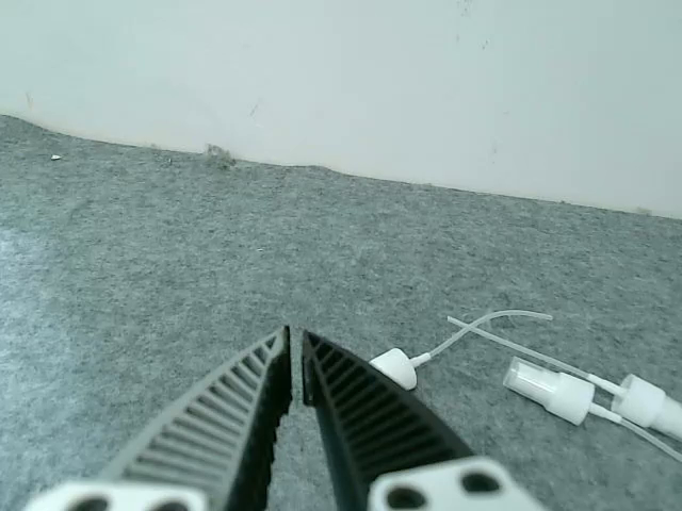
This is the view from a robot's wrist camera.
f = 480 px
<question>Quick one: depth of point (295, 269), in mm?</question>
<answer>That's 427 millimeters.</answer>
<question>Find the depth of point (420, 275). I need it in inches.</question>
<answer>I'd estimate 17.0 inches.</answer>
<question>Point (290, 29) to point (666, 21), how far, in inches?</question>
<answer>They're about 12.9 inches apart.</answer>
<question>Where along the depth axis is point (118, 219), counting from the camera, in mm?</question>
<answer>451 millimeters or so.</answer>
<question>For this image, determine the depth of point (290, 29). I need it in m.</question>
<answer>0.466 meters or so.</answer>
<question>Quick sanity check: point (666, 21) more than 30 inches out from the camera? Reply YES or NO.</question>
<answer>NO</answer>
